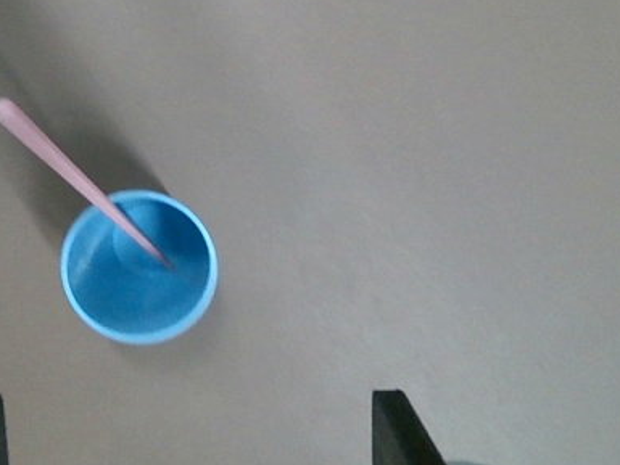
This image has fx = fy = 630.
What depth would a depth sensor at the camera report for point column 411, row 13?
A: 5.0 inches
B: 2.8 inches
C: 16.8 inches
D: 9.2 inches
C: 16.8 inches
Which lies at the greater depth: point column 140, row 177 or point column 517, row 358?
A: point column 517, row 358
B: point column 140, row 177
A: point column 517, row 358
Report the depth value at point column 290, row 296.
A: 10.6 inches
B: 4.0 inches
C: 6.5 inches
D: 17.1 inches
D: 17.1 inches
